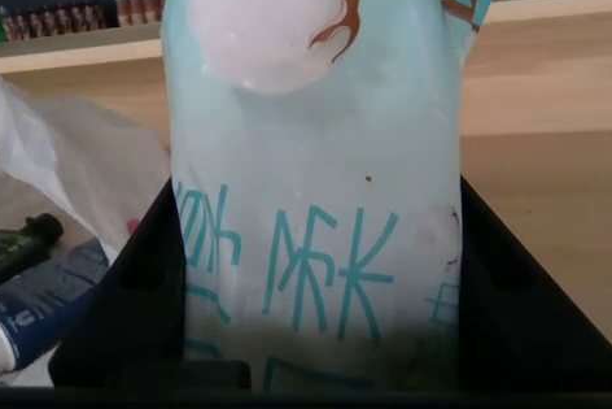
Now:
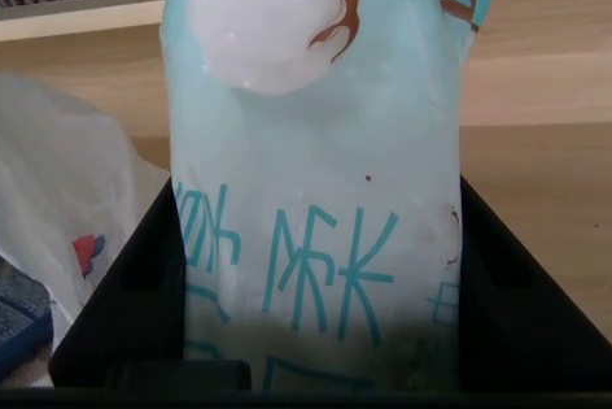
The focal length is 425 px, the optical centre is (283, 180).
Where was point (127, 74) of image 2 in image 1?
[147, 95]
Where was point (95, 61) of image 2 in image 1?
[120, 84]
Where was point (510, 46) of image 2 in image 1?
[465, 74]
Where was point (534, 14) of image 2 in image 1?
[483, 50]
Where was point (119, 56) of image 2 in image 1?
[141, 80]
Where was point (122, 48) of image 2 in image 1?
[144, 74]
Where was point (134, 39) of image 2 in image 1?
[154, 66]
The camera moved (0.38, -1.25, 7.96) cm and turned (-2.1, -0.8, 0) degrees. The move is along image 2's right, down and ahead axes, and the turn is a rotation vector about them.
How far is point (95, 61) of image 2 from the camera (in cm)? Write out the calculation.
In image 1: (120, 84)
Lens distortion: small
Corrected for the turn = (120, 84) rotated by (2.1, 0.8, 0) degrees = (125, 68)
Parallax in x = 125 - 95 = 30 px
Pixels from centre = 125 - 283 = -158 px
Depth = (focal length * move right - pixels from centre * move ahead) / parallax = (425 * 0.38 - (-158) * 7.96) / 30 = (161.5 - (-1257.68)) / 30 = 1419.18 / 30 = 47.3 cm
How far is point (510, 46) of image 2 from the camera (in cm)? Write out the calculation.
In image 1: (465, 74)
Lens distortion: small
Corrected for the turn = (465, 74) rotated by (2.1, 0.8, 0) degrees = (474, 57)
Parallax in x = 474 - 510 = -36 px
Pixels from centre = 474 - 283 = 191 px
Depth = (focal length * move right - pixels from centre * move ahead) / parallax = (425 * 0.38 - 191 * 7.96) / (-36) = (161.5 - 1520.36) / (-36) = -1358.86 / (-36) = 37.7 cm
